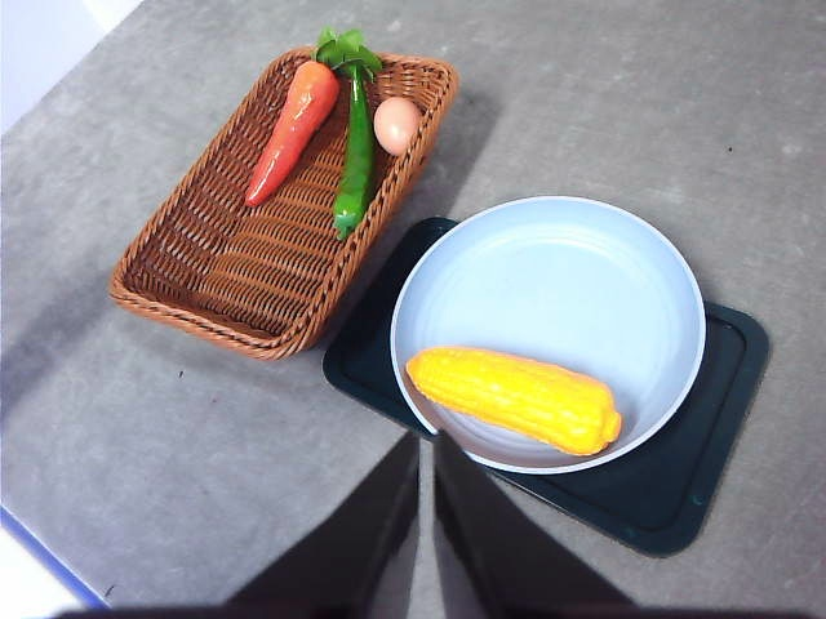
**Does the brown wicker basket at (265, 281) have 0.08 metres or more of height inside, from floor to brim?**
No.

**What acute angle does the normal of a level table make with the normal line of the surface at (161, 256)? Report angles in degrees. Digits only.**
70

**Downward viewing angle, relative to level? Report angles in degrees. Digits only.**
56

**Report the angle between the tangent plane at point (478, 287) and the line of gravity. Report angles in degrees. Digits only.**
78

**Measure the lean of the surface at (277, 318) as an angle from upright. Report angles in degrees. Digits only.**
87

